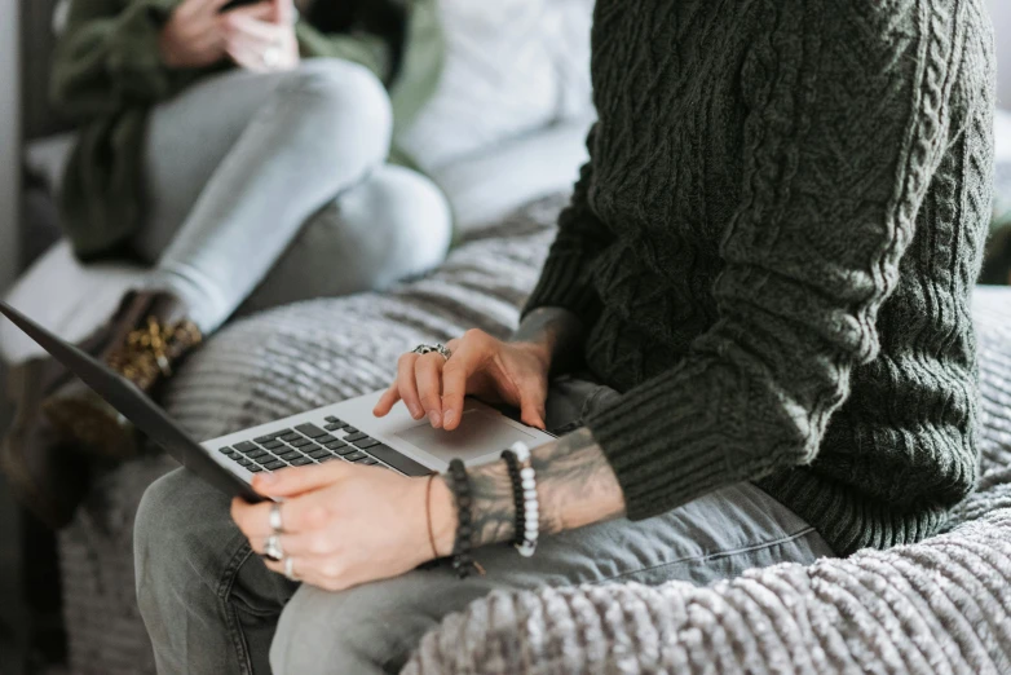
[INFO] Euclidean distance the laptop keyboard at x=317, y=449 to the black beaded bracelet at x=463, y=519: 7.7 inches
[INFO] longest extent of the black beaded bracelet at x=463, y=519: 3.1 inches
